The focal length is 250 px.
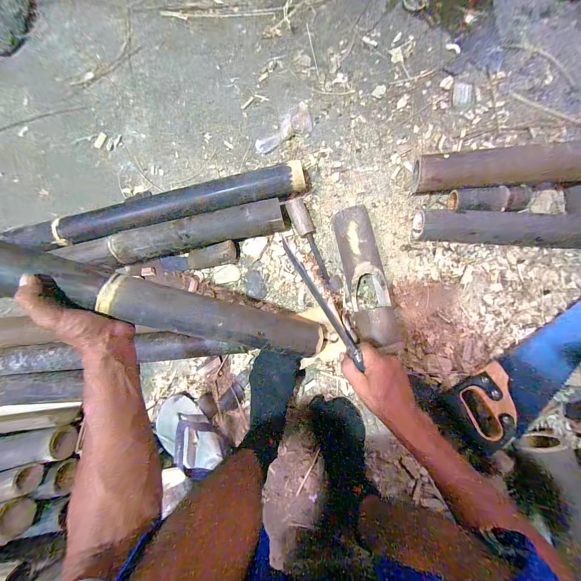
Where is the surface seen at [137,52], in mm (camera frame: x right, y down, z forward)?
(-398, -617, 643)

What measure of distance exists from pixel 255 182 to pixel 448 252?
0.444 m

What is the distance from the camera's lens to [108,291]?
327 mm

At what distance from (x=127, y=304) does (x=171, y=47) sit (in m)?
0.713

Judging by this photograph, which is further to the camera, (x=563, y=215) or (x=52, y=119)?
(x=52, y=119)

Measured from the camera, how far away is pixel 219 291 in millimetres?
576

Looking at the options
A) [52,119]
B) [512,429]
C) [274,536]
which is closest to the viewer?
[512,429]

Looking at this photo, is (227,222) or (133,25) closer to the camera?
(227,222)

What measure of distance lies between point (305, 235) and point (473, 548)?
24.18 inches

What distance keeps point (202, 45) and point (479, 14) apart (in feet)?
2.209

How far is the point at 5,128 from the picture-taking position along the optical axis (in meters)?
0.645

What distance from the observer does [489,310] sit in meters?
0.528

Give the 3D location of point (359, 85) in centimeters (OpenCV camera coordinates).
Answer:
(16.7, -49.4, 59.6)

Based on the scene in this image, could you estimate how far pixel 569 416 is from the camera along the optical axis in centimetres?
49.0

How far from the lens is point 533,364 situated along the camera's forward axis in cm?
48.7

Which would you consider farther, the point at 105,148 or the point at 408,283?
the point at 105,148

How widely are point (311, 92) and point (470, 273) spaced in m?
0.562

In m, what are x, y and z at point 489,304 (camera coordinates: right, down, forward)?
(0.425, 0.029, 0.530)

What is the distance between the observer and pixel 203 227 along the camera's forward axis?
0.526 meters

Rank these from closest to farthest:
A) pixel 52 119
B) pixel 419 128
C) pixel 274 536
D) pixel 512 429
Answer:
1. pixel 512 429
2. pixel 274 536
3. pixel 419 128
4. pixel 52 119

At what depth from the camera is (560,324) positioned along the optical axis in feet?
1.624

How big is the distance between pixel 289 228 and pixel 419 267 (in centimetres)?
30.5

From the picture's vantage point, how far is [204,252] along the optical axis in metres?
0.551
